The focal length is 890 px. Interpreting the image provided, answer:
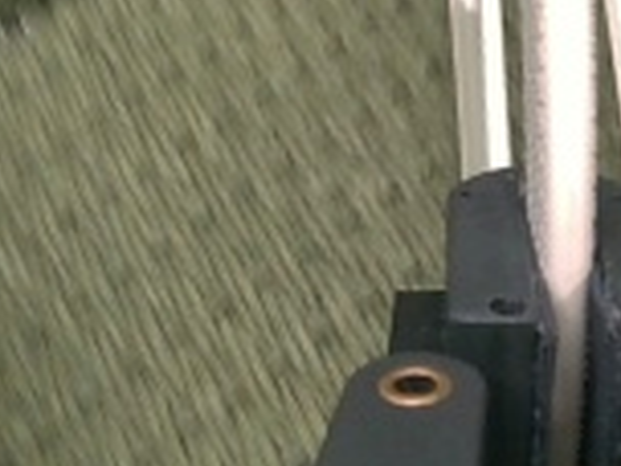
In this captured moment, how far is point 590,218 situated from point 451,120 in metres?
0.154

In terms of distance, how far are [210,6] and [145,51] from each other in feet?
0.080

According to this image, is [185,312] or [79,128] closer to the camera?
[185,312]

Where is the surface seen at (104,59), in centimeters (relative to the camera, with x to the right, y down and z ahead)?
(-6.2, -5.4, 28.5)

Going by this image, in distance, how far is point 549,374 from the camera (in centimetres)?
8.4

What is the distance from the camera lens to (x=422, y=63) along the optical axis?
0.814ft

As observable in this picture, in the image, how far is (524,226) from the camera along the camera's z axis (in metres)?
0.097

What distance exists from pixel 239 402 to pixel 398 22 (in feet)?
0.381

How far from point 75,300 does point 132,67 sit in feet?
0.246

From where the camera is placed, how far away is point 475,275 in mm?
87

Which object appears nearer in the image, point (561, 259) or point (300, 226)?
point (561, 259)

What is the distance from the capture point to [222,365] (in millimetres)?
229

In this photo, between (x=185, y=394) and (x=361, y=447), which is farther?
(x=185, y=394)

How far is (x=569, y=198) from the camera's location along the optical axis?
3.40 inches

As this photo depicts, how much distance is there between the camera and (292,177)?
0.807ft

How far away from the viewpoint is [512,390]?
0.263ft

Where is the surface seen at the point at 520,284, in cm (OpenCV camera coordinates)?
(2.1, 0.5, 8.4)

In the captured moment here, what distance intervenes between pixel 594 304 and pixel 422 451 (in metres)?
0.029

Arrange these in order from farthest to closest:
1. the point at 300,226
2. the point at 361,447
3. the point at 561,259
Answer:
1. the point at 300,226
2. the point at 561,259
3. the point at 361,447

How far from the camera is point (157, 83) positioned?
10.82 inches

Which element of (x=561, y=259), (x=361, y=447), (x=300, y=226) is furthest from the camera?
(x=300, y=226)

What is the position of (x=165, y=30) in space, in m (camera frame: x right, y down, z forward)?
(-0.044, -0.063, 0.283)
